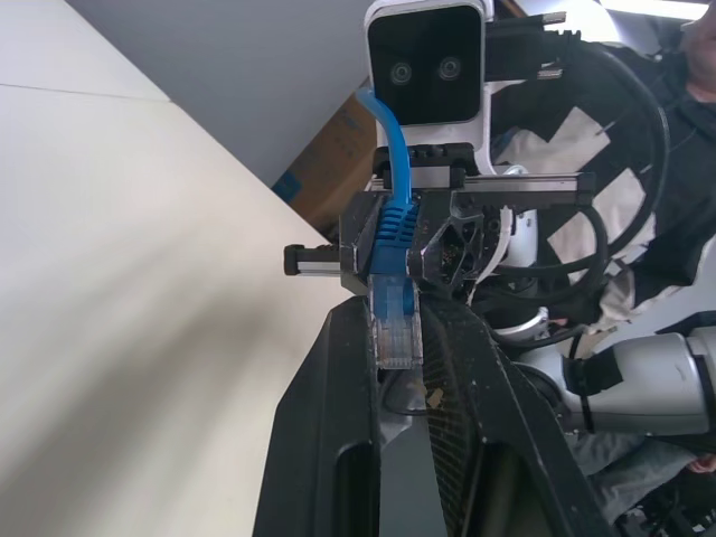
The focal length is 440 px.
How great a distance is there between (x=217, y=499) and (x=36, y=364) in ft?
0.38

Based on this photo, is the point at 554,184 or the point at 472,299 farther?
the point at 472,299

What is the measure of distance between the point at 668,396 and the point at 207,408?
0.30 metres

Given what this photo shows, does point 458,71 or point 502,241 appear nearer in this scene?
point 458,71

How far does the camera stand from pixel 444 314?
8.5 cm

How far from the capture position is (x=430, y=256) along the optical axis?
4.15 inches

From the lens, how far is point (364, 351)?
0.07 meters

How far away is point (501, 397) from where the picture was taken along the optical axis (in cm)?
6.4

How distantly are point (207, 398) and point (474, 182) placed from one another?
22.3 cm

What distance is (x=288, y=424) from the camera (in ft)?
0.21

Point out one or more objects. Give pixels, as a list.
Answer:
- blue cable (394,224)
- clear plug (394,327)

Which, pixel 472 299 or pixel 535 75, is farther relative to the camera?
pixel 472 299

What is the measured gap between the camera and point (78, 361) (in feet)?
0.78

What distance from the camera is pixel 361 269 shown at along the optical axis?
10.7 centimetres

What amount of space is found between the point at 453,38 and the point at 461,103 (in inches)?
0.90

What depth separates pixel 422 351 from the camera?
0.291 ft

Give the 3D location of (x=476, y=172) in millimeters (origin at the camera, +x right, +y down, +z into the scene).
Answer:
(45, -37, 168)

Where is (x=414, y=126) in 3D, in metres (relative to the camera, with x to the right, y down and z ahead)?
(0.021, -0.054, 0.166)
